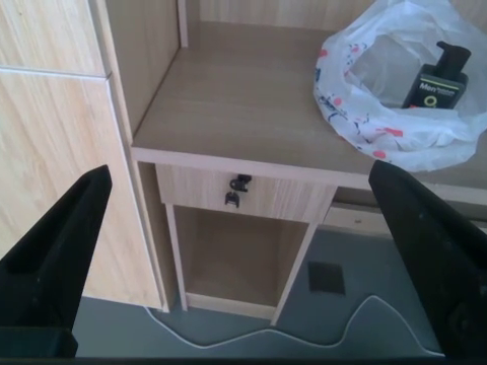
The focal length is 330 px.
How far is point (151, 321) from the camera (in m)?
0.978
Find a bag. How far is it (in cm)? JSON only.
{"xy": [392, 122], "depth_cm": 44.7}
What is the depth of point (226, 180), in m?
0.514
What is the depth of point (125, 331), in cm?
96.2
